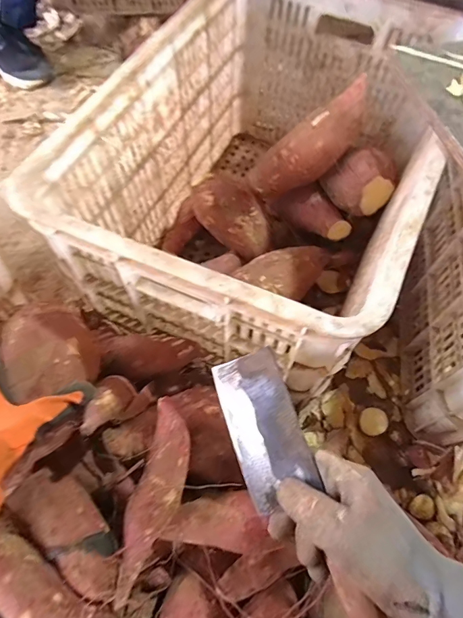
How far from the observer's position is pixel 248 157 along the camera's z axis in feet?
2.556

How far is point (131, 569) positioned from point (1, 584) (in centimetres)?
10.3

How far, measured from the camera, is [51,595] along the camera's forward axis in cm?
30.4

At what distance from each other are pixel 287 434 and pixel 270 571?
141 mm

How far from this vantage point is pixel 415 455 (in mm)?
501

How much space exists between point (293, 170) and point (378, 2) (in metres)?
0.250

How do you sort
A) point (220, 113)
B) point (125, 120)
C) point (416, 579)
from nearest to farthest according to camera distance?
point (416, 579) → point (125, 120) → point (220, 113)

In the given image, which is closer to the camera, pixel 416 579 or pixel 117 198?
pixel 416 579

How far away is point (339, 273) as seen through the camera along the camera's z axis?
2.064ft

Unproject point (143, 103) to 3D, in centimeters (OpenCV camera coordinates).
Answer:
(-10.9, -25.1, 48.8)

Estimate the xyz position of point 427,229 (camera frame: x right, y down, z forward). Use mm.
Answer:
(298, -119, 602)

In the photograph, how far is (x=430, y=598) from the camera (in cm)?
23.3

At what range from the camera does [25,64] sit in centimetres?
83.6

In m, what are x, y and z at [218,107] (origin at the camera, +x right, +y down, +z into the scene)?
(-0.023, -0.347, 0.690)

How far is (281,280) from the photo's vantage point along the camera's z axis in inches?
21.69

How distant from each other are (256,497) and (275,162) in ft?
1.490

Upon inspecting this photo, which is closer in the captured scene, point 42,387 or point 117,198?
point 42,387

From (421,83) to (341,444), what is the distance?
44.1cm

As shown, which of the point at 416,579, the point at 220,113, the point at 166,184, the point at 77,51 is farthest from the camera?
the point at 77,51

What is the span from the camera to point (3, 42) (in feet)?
2.694

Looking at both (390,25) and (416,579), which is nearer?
(416,579)

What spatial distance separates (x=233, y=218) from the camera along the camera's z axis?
58.8 cm
